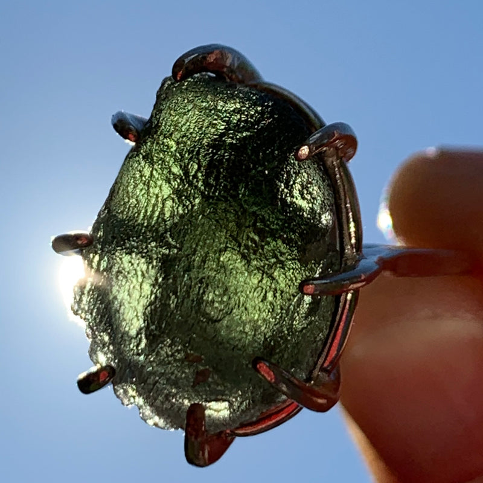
**How far away does the moldavite stone seen at (211, 255) sit from the point where this was shot? Roughly is fine.**
2 inches.

**Does the surface at (244, 273) fall at a range of less than 0.9 inches from the camera? Write 1 for yes and 0 for no.**
0

**Say the depth of the surface at (180, 342). Roughly is fine.**
2 inches.

